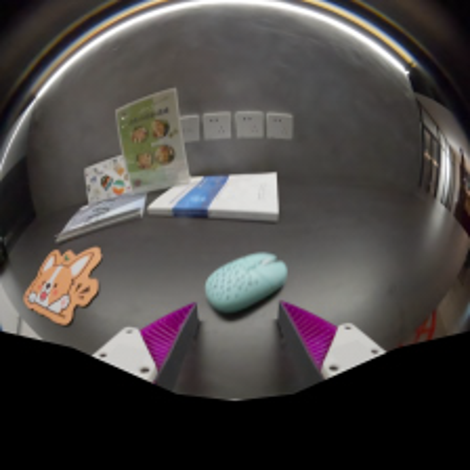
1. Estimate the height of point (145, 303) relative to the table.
~0.0 inches
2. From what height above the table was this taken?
~7.2 inches
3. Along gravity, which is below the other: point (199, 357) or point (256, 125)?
point (199, 357)
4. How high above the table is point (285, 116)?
~8.9 inches
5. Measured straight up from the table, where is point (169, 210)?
~0.6 inches
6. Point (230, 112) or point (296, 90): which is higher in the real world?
point (296, 90)
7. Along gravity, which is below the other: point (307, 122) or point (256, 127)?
point (256, 127)
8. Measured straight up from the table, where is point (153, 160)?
~4.3 inches
